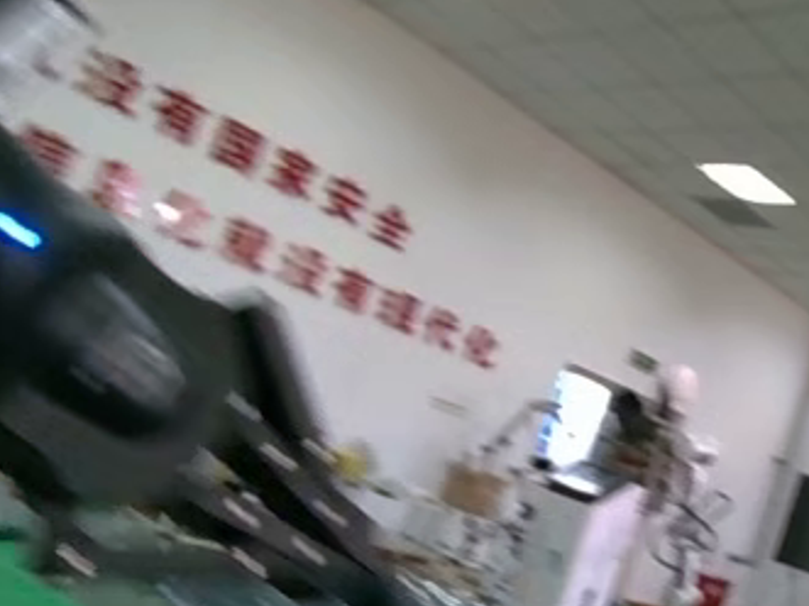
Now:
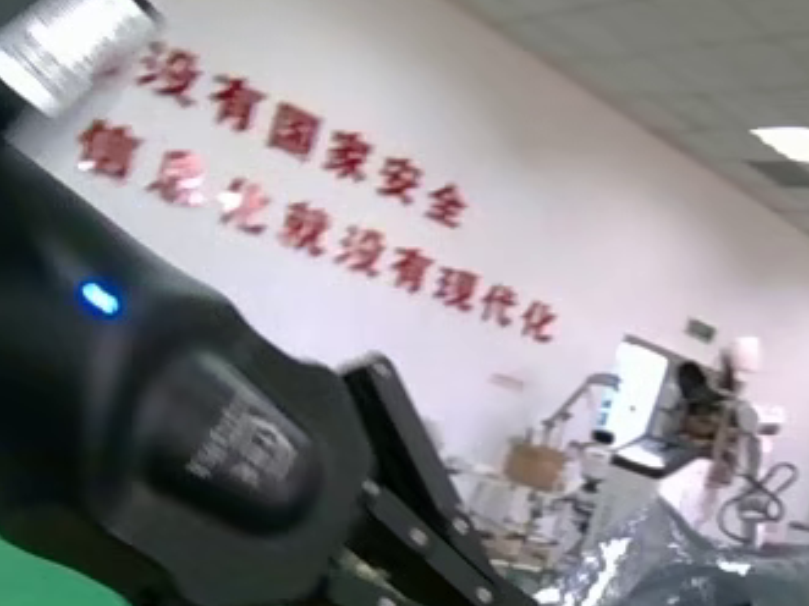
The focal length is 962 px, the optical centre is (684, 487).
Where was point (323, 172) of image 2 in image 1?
[266, 188]
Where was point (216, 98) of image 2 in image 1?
[158, 111]
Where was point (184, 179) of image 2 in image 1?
[121, 189]
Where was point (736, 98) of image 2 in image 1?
[684, 136]
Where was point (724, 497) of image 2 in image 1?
[656, 524]
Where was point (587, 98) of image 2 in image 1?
[537, 129]
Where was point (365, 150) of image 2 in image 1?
[310, 168]
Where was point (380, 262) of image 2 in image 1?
[321, 281]
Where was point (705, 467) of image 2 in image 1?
[637, 494]
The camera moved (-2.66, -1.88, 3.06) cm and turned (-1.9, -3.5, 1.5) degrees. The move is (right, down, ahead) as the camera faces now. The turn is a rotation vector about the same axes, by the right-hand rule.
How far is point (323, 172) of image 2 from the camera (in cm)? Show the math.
Match in image 1: (266, 188)
Lens distortion: small
With the camera's turn undone = (266, 188) rotated by (1.9, 3.5, -1.5) degrees = (322, 171)
Shift in x = 322 - 323 = -1 px, too small to triangulate
Depth by eye: about 691.1 cm
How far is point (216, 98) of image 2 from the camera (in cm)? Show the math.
Match in image 1: (158, 111)
Lens distortion: small
With the camera's turn undone = (158, 111) rotated by (1.9, 3.5, -1.5) degrees = (216, 99)
Shift in y = 99 - 98 = 1 px, too small to triangulate
Depth by eye: about 637.1 cm
